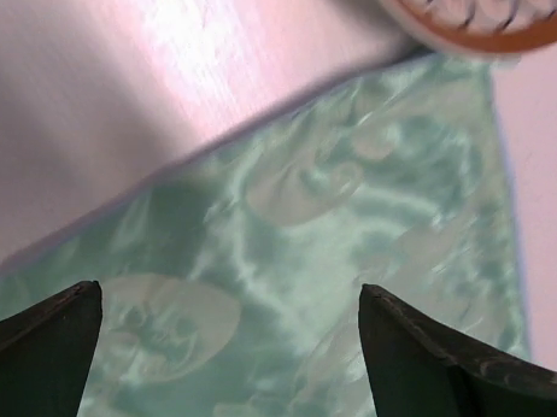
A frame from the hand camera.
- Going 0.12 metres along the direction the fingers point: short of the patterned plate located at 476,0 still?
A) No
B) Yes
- B) Yes
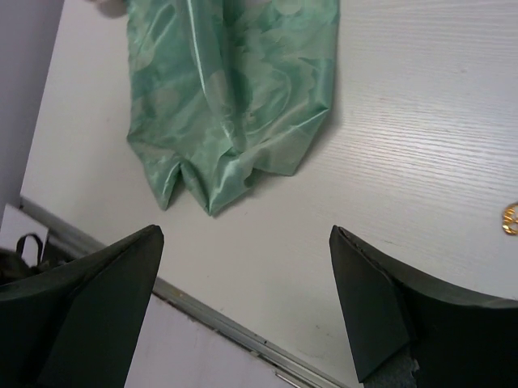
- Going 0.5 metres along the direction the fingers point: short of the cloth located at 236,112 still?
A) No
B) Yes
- A) No
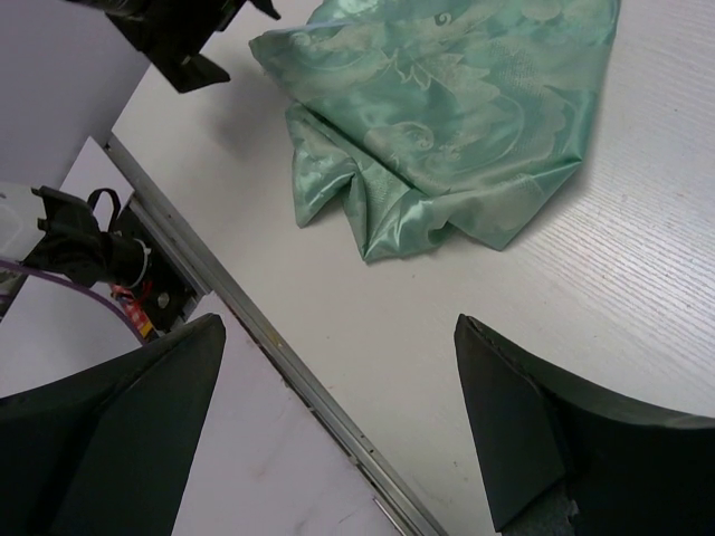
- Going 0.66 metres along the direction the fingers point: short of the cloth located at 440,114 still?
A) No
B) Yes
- A) No
